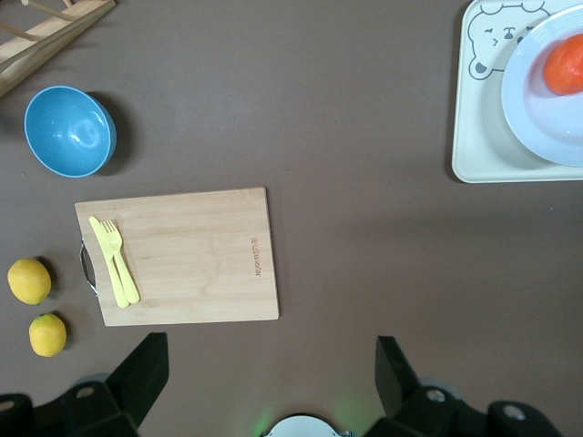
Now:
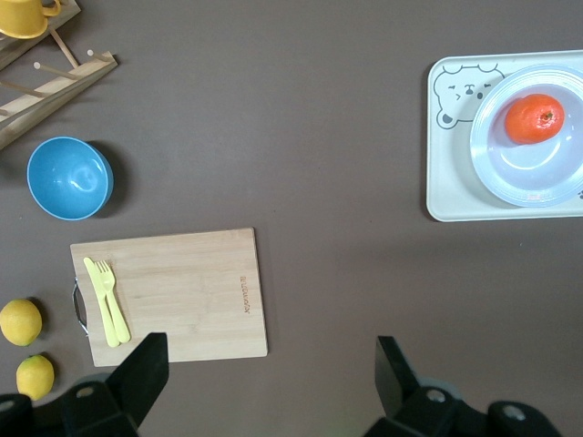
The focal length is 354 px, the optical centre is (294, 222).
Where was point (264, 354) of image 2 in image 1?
[275, 317]
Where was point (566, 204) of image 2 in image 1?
out of view
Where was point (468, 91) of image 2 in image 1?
[507, 35]
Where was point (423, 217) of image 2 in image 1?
[447, 178]
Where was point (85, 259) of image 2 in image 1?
[90, 219]
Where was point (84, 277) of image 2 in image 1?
[90, 237]
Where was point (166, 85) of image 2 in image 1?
[169, 28]
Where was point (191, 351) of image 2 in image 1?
[201, 313]
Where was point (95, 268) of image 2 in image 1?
[101, 227]
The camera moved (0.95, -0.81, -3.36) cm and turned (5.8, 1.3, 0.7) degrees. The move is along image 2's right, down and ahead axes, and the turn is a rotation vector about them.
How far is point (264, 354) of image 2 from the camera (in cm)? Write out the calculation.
Same point in image 1: (275, 317)
Lens distortion: small
Corrected for the turn = (275, 317) rotated by (-5.8, -1.3, -0.7) degrees = (268, 357)
Disparity in x = 268 − 264 = 4 px, too small to triangulate
Estimated depth ≈ 64.6 cm
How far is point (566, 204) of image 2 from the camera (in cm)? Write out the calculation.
Same point in image 1: out of view, so can't triangulate
Estimated depth ≈ 59.6 cm
